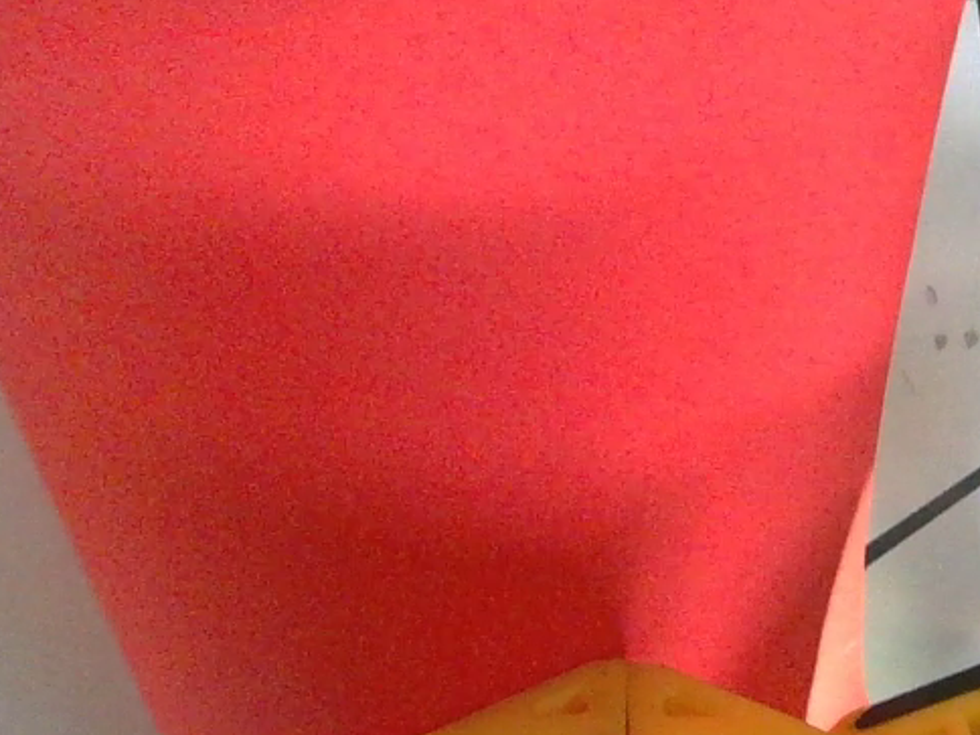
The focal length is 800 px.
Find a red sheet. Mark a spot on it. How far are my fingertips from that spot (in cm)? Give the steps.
Where the fingertips would meet: pixel (617, 705), depth ~ 9.4 cm
Red sheet: pixel (432, 278), depth ~ 7.5 cm
Forward = object depth - fingertip depth = 7.5 - 9.4 = -1.9 cm
Right of the fingertips ~ -1.8 cm
Down from the fingertips ~ -4.7 cm
Straight-line distance = sqrt(forward**2 + right**2 + down**2) = sqrt((-1.9)**2 + (-1.8)**2 + (-4.7)**2) = 5.4 cm
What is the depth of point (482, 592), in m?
0.082
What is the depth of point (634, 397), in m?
0.090
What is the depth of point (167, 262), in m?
0.066
